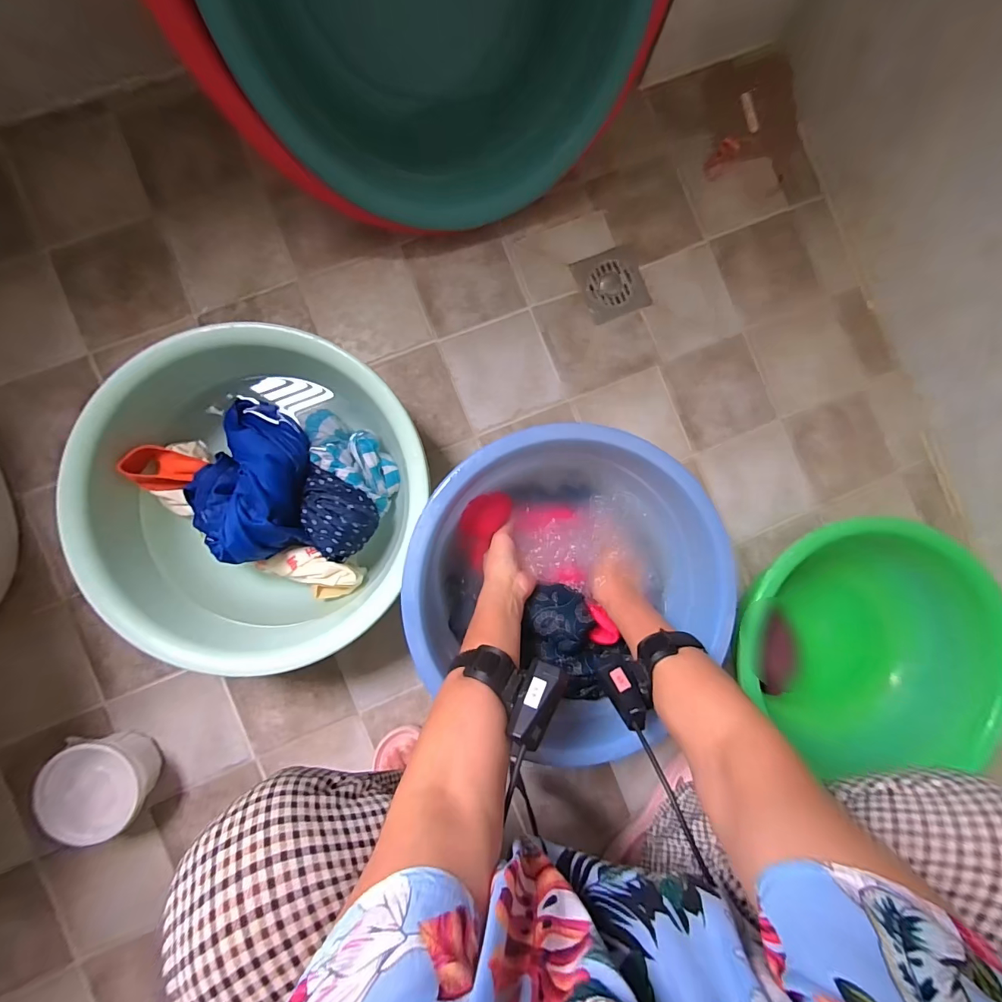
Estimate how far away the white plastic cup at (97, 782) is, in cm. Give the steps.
Opposite edges: (33, 785), (156, 784)
Real span ≈ 15.6 cm
Apparent span = sqrt((156 - 33)^2 + (785 - 784)^2) = 123 px
Focal length ≈ 420 px
Distance from the camera = focal length * real span / apparent span = 420 * 15.6 / 123 = 53.3 cm
